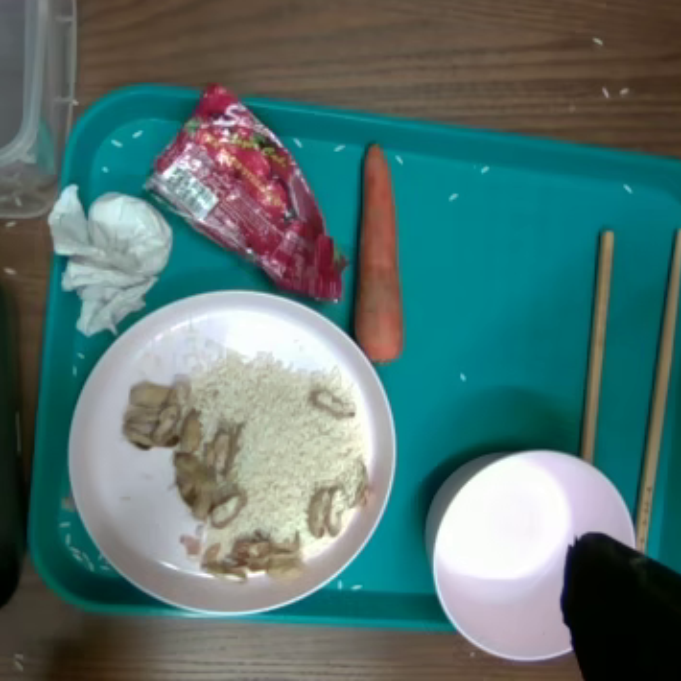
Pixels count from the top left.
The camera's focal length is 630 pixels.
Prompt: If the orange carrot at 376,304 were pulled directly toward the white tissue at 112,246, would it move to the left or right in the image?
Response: Left.

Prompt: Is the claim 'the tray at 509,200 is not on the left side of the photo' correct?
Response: Yes.

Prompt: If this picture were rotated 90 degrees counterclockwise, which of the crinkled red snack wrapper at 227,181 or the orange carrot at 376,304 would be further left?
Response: The crinkled red snack wrapper.

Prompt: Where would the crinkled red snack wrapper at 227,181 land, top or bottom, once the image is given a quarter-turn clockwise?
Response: Top.

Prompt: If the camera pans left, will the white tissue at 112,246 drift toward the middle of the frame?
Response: Yes.

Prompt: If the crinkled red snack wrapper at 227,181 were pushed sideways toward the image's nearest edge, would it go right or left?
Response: Left.

